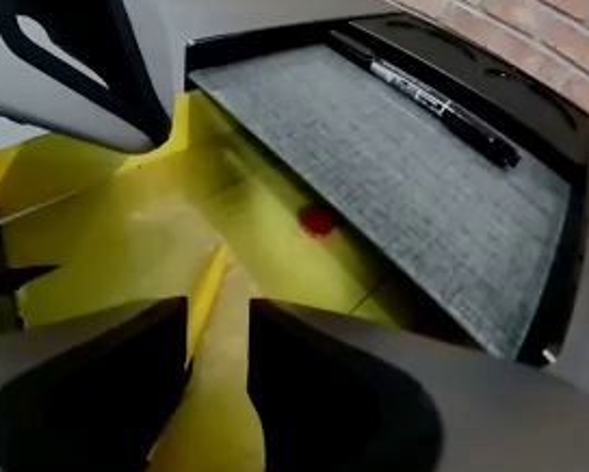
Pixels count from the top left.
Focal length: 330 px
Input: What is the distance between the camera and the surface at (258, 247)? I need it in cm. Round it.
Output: The surface at (258, 247) sits about 18 centimeters away.
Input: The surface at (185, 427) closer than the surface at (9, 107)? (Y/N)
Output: N
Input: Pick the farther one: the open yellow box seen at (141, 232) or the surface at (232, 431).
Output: The open yellow box seen at (141, 232) is deeper.
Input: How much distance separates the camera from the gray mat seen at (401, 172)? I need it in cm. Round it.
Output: Roughly 15 centimeters from the viewpoint.
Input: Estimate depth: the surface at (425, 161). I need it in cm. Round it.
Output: Its depth is about 16 centimeters.
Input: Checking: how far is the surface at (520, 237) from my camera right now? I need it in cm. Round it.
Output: Approximately 14 centimeters.
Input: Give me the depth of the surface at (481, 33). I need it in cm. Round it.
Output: Depth: 50 centimeters.
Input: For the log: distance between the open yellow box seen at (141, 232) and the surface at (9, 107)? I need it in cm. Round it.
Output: Roughly 10 centimeters.
